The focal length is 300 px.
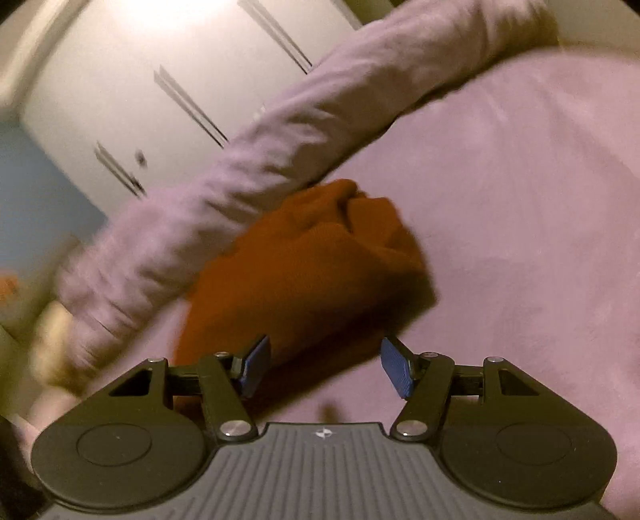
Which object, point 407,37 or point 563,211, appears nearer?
point 563,211

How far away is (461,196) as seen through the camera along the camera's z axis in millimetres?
211

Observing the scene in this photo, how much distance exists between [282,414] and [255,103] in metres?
2.116

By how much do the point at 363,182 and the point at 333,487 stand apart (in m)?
0.331

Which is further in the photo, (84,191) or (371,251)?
(84,191)

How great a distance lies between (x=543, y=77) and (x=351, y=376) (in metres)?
0.390

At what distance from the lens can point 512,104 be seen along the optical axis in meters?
0.241

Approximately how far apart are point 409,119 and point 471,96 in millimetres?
98

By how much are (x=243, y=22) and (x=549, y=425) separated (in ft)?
7.486

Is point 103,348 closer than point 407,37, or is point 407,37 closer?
point 407,37

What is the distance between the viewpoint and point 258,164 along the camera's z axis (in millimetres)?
447

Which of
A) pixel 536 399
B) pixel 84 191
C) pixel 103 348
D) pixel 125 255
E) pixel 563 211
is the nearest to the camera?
pixel 536 399

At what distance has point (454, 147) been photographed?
0.860 ft

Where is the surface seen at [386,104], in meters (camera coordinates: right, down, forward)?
(0.092, -0.245, 0.388)

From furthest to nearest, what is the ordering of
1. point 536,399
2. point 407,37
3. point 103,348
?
point 103,348 > point 407,37 > point 536,399

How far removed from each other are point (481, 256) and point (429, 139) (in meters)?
0.200

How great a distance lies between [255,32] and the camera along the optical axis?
150.1 centimetres

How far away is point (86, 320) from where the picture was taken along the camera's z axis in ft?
2.110

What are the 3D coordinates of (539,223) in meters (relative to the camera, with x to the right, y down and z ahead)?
(0.128, -0.028, 0.143)

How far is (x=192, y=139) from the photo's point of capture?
74.82 inches

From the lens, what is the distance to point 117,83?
4.935 feet

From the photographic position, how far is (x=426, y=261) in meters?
0.191

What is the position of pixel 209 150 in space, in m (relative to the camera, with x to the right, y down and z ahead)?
(-0.842, -0.883, 1.969)
